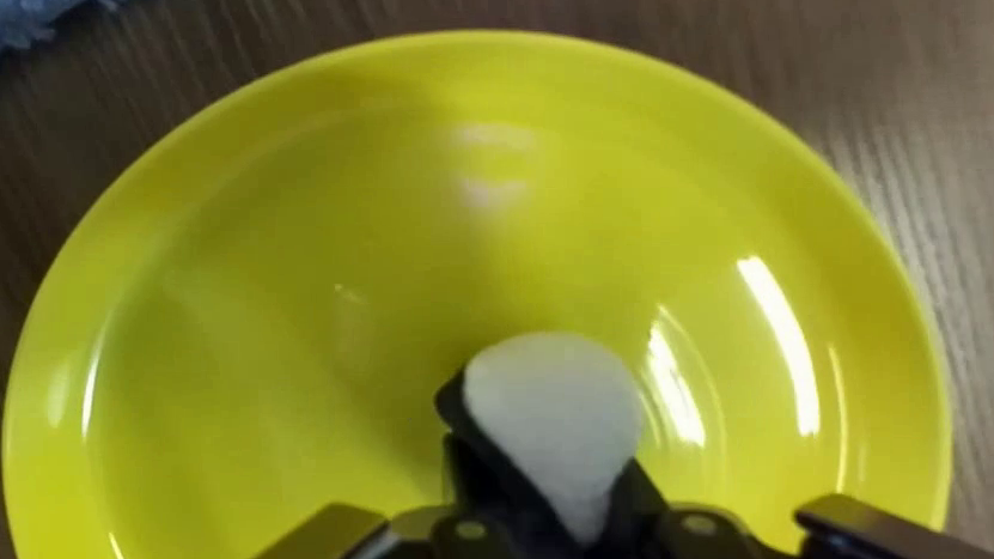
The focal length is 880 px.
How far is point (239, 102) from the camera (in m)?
0.155
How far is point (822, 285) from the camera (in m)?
0.165
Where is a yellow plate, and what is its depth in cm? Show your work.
Pixel: (458, 189)
Opposite edges: (7, 396), (885, 243)
Size in pixels = √((885 − 7)² + (396 − 243)²) = 891 px
True size ≈ 16.9 cm
Depth = focal length × true size ÷ size in pixels = 880 × 16.9 ÷ 891 = 16.7 cm
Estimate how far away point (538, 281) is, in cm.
17.7
